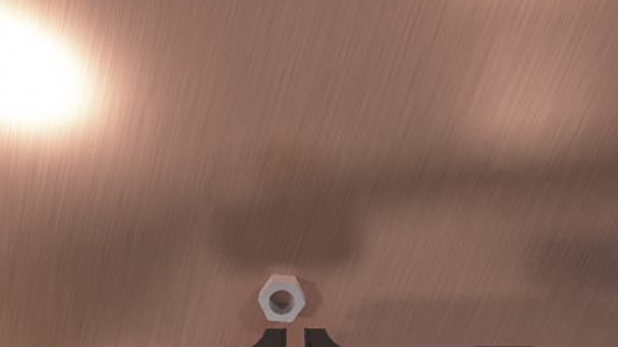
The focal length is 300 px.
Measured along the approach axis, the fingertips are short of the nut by 3.3 centimetres.
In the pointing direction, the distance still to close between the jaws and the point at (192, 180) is 3.6 centimetres.
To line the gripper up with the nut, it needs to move 0.5 centimetres to the left.
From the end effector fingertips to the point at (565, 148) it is 15.0 centimetres.
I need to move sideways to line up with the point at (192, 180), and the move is 4.8 centimetres to the left.
